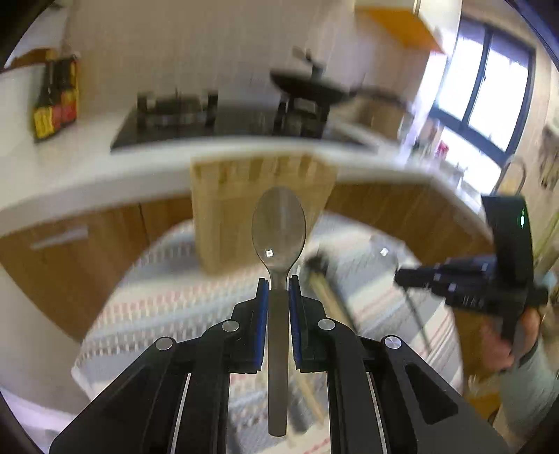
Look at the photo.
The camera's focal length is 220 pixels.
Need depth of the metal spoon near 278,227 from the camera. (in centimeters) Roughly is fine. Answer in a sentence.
The metal spoon near 278,227 sits about 15 centimetres away.
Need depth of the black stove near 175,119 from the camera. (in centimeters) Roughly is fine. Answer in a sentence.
The black stove near 175,119 sits about 41 centimetres away.
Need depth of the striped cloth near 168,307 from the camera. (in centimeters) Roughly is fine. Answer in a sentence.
The striped cloth near 168,307 sits about 24 centimetres away.
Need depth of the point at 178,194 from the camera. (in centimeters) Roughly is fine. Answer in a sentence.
The point at 178,194 sits about 32 centimetres away.
